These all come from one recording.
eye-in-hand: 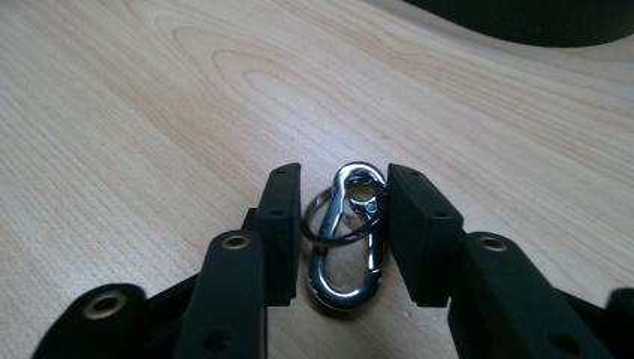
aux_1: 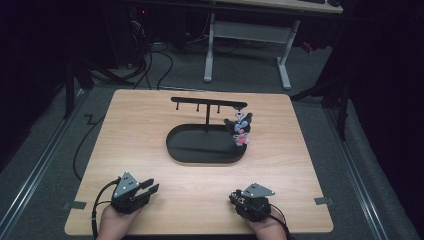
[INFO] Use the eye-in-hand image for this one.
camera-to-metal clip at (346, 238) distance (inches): 3.6
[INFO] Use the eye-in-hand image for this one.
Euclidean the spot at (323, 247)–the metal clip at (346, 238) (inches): 0.3
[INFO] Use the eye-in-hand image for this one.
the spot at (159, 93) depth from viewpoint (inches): 5.6
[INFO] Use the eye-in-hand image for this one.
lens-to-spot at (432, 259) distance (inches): 2.8
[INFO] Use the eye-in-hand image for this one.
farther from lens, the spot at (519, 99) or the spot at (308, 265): spot at (519, 99)
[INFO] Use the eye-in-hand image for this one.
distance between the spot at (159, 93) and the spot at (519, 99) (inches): 6.2
